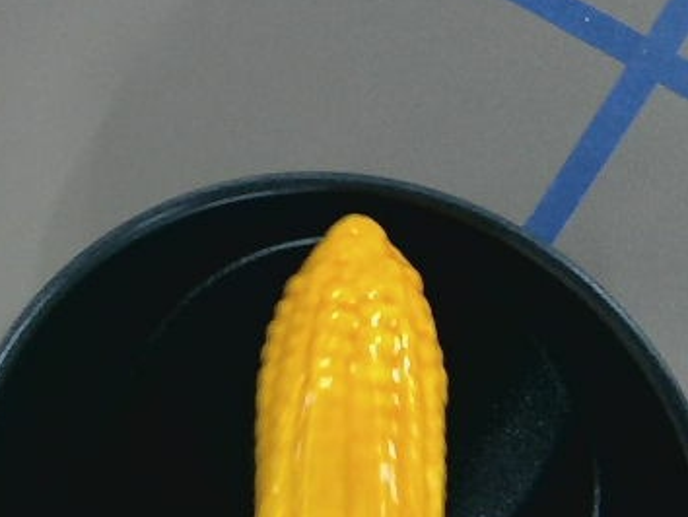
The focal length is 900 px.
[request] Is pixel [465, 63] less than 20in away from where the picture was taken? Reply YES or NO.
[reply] YES
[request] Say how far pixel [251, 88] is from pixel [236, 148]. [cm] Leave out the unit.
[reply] 2.0
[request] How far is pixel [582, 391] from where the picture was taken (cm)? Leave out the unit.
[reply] 25.9
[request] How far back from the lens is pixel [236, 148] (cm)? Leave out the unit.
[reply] 28.6
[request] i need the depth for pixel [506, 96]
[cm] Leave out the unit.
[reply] 28.0
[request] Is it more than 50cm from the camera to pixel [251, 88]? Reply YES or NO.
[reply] NO
